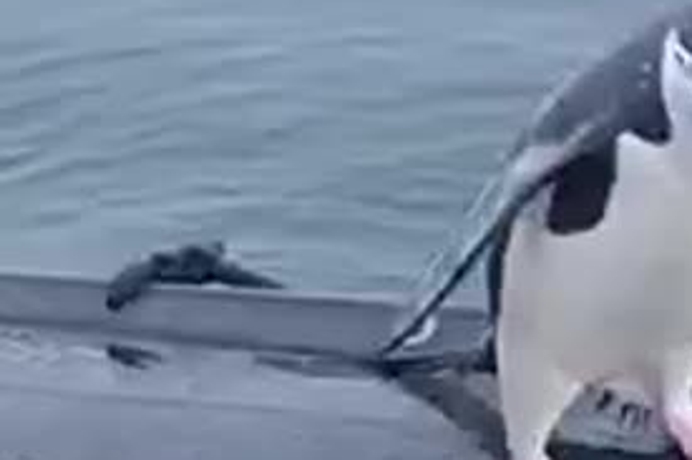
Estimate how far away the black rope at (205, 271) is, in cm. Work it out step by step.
Edges: (105, 306), (280, 282)
Physical span ≈ 19.6 cm
Span in the image = sqrt((280 - 105)^2 + (306 - 282)^2) = 177 px
Focal length ≈ 3260 px
Distance from the camera = focal length * physical span / span in the image = 3260 * 19.6 / 177 = 361.0 cm
